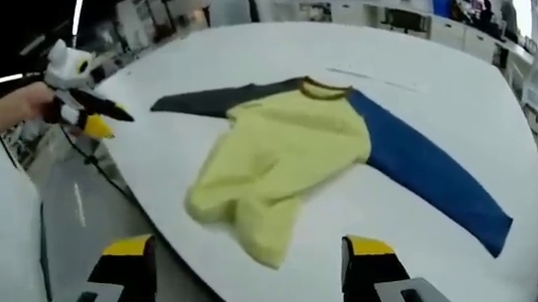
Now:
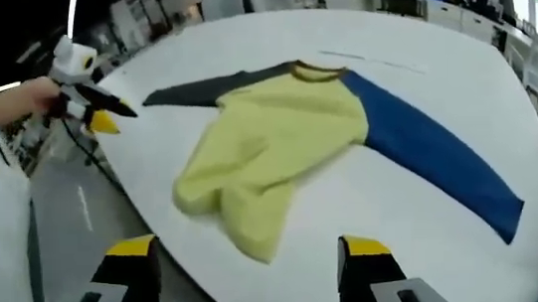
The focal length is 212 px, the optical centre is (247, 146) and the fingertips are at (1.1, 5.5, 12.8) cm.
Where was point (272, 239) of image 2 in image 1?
[280, 247]
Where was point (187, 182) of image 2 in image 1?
[201, 191]
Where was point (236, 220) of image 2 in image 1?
[250, 229]
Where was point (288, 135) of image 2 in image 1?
[297, 151]
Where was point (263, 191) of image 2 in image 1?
[273, 203]
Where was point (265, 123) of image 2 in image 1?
[275, 138]
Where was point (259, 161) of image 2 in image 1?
[271, 175]
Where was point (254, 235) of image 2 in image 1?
[265, 244]
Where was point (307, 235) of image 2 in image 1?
[312, 245]
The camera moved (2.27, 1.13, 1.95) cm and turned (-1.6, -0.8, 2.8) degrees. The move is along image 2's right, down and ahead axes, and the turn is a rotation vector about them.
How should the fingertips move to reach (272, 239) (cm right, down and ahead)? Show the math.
Same point in image 1: (280, 247)
Lens distortion: too large to triangulate
Estimated depth ~ 21.6 cm
Right of the camera ~ 2.8 cm
Down from the camera ~ 10.3 cm
Offset = (right, down, depth) - fingertips = (2.8, 10.3, 21.6) - (1.1, 5.5, 12.8) = (1.7, 4.8, 8.8) cm
Between the fingers? no
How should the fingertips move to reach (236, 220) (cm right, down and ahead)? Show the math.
Same point in image 1: (250, 229)
Lens distortion: small
Without the rotation = (250, 229) rotated by (1.6, 0.8, -2.8) degrees = (257, 222)
Shift in x = 257 - 236 = 21 px
Pixels from centre = 257 - 247 = 10 px
Depth = (focal length * move right - pixels from centre * move ahead) / shift = (212 * 2.27 - 10 * 1.95) / 21 = (481.24 - 19.5) / 21 = 461.74 / 21 = 22.0 cm
Right of the camera ~ -1.3 cm
Down from the camera ~ 8.0 cm
Offset = (right, down, depth) - fingertips = (-1.3, 8.0, 22.0) - (1.1, 5.5, 12.8) = (-2.4, 2.5, 9.2) cm
Between the fingers? no
